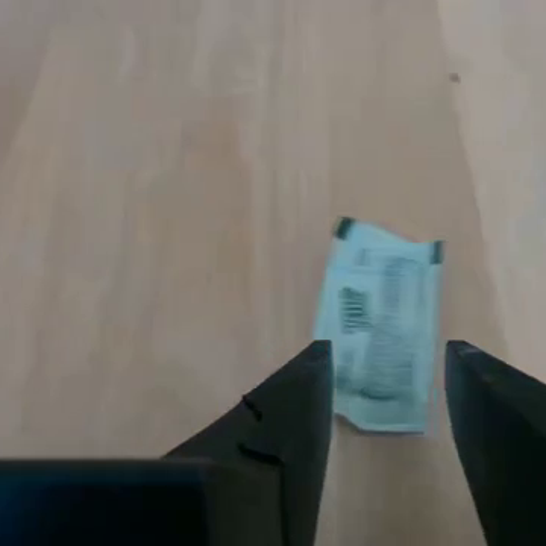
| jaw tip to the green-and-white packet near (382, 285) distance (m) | 0.031 |
